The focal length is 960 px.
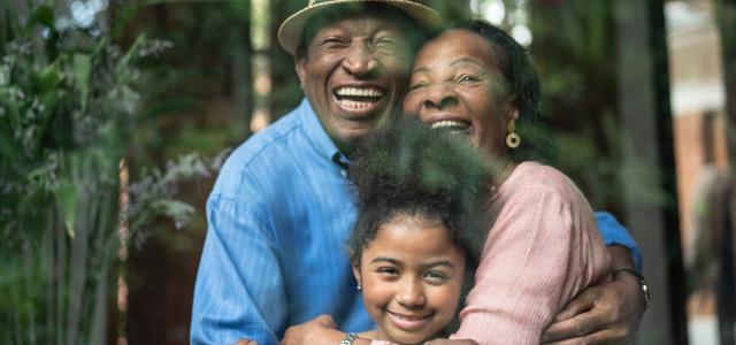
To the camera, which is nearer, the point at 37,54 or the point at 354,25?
the point at 354,25

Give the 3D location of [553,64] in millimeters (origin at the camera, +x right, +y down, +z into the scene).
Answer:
(511, -296, 2648)

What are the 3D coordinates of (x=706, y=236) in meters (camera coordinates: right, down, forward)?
(1.01, 0.19, 2.89)

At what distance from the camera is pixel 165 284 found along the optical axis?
2635mm

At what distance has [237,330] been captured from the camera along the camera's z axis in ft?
7.48

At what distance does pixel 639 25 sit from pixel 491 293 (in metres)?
1.13

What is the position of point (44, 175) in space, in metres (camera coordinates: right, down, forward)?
(-0.93, 0.01, 2.78)

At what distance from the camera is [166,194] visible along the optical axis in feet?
8.96

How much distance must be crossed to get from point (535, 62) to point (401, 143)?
503 mm

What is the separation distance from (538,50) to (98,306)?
56.5 inches

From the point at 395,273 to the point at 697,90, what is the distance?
51.3 inches

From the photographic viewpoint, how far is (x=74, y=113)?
9.26 ft

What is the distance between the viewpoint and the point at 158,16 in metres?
2.77

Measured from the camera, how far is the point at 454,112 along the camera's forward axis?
2260 millimetres

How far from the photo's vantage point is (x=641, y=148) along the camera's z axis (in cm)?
275

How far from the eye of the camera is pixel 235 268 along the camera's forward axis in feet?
7.63

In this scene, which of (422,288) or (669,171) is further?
(669,171)

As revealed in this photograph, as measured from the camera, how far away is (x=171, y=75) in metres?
2.76

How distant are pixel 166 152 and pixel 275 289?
645 millimetres

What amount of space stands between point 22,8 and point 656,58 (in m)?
1.86

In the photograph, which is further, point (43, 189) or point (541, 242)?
point (43, 189)
